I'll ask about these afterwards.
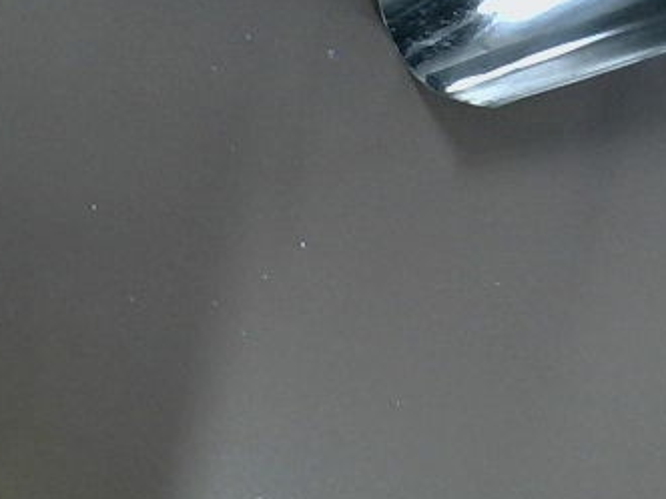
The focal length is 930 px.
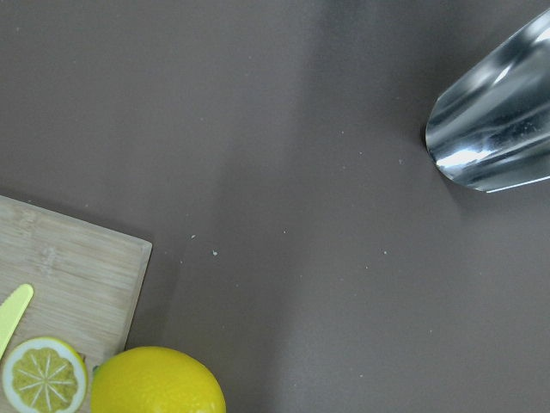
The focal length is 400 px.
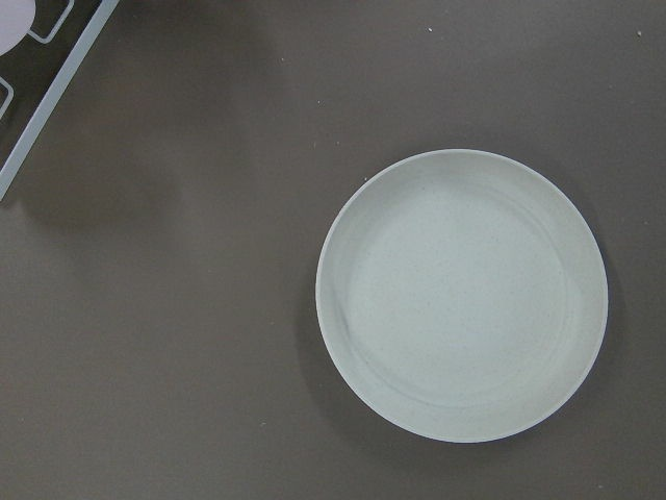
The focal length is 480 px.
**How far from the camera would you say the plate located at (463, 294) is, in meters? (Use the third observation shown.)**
0.355 meters

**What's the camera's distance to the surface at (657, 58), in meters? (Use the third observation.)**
0.380 meters

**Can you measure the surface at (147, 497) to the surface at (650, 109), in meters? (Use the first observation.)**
0.211 meters

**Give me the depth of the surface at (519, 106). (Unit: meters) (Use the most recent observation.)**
0.377 meters

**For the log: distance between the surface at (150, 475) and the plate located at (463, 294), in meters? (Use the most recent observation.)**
0.258 meters

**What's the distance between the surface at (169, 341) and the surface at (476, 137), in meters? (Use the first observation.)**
0.122 meters

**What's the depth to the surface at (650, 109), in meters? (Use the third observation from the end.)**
0.307 meters

